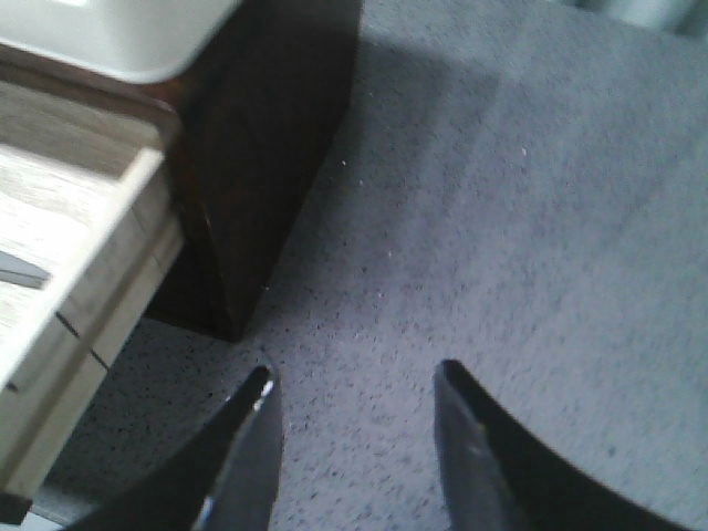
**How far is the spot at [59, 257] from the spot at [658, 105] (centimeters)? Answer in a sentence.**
As the crow flies, the spot at [59, 257] to the spot at [658, 105] is 53.1 cm.

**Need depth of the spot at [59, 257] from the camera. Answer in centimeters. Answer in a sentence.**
The z-distance from the camera to the spot at [59, 257] is 24.4 cm.

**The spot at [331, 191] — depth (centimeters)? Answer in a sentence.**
The photo places the spot at [331, 191] at a depth of 43.5 cm.

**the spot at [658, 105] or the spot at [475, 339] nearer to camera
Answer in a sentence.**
Measured from the camera, the closer of the spot at [658, 105] and the spot at [475, 339] is the spot at [475, 339].

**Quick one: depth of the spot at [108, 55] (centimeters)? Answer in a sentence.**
From the lens, the spot at [108, 55] is about 18.2 cm away.

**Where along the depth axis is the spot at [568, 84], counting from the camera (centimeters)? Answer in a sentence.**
From where the picture was taken, the spot at [568, 84] is about 53.5 cm away.

